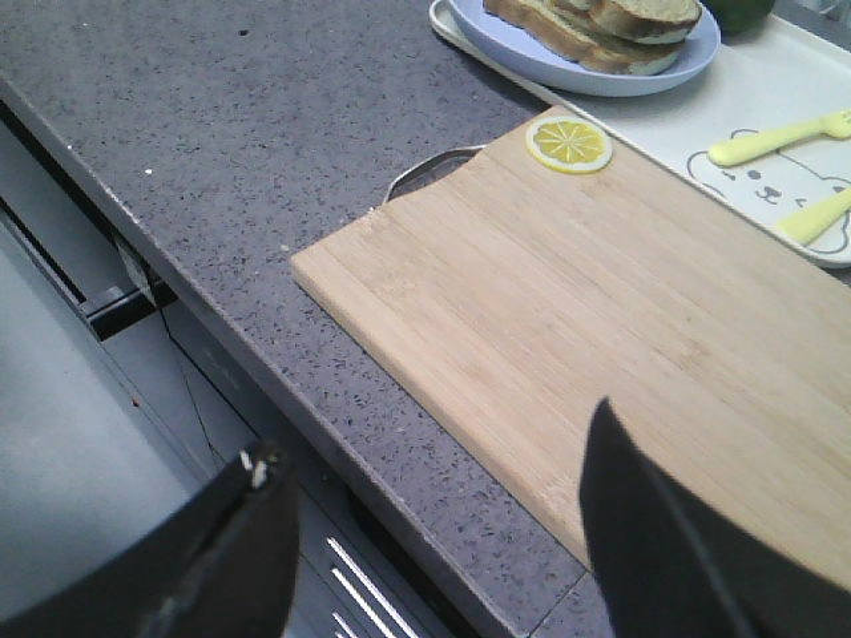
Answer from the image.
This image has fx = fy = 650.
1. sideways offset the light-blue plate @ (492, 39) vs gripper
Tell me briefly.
4.4 cm right, more or less.
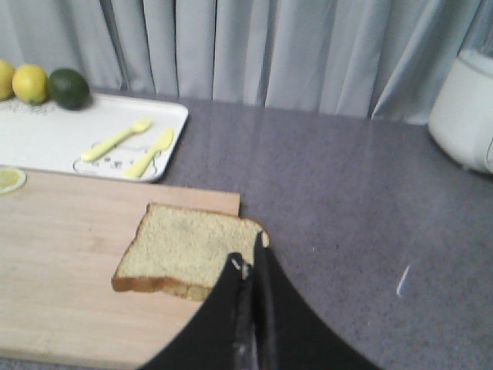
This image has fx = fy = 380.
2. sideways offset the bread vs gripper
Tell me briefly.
7.0 cm left, more or less.
